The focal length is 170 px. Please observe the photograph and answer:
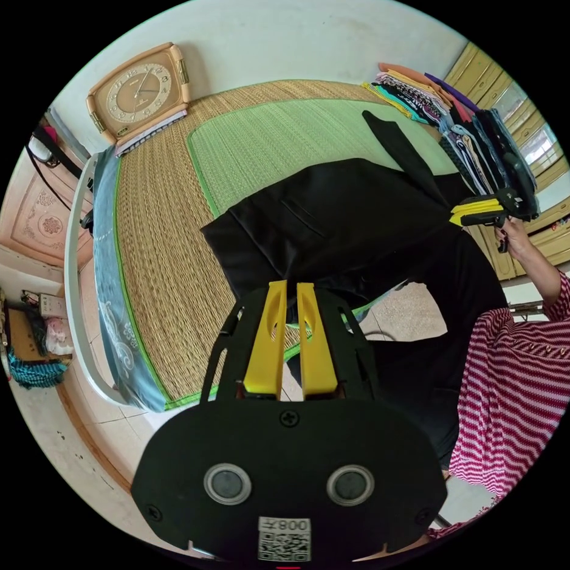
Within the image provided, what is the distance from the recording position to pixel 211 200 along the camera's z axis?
296mm

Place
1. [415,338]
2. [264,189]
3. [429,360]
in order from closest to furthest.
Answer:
[429,360] < [264,189] < [415,338]

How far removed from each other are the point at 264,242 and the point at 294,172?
183mm

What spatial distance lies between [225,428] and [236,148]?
1.567 feet

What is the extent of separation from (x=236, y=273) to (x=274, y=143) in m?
0.335

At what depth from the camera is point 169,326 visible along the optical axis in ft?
0.815

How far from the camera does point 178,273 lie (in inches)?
10.52

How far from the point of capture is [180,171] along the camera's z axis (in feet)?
1.008

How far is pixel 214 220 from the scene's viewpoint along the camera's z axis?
284 millimetres

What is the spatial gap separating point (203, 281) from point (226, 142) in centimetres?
35.6

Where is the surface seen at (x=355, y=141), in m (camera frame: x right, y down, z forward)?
(0.193, -0.405, 0.356)

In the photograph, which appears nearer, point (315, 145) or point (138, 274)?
point (138, 274)

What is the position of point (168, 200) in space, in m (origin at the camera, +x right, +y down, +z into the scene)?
(-0.251, -0.181, 0.292)

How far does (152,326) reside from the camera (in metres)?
0.246

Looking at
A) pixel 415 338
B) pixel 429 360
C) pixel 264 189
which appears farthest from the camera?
pixel 415 338

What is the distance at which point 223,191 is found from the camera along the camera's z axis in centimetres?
30.1

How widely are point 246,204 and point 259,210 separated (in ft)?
0.088

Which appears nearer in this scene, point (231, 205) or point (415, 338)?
point (231, 205)

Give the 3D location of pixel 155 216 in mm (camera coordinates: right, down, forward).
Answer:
(-273, -147, 285)

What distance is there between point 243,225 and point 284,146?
248 mm

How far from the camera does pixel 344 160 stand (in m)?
0.324

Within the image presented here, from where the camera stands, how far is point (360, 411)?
0.148 ft

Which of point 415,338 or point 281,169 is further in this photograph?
point 415,338
